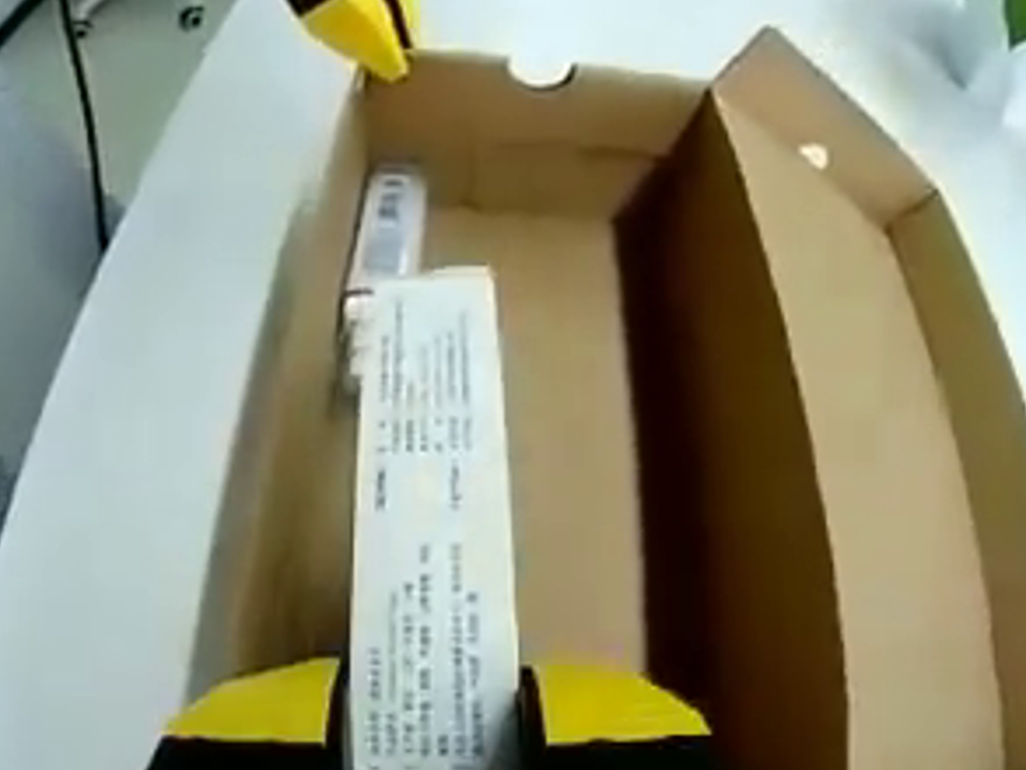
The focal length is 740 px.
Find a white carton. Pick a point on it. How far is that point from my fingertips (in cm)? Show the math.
Where the fingertips would meet: pixel (498, 644), depth ≈ 12.8 cm
White carton: pixel (428, 603), depth ≈ 11.0 cm
Forward = object depth − fingertip depth = 11.0 − 12.8 = -1.8 cm
Right of the fingertips ≈ -1.3 cm
Down from the fingertips ≈ -1.5 cm
Straight-line distance = √(forward² + right² + down²) = √((-1.8)² + (-1.3)² + (-1.5)²) = 2.7 cm
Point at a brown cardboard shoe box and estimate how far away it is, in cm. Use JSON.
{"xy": [779, 495], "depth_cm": 20.7}
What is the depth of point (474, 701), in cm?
10.2
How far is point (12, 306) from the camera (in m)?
0.298
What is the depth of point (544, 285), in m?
0.335
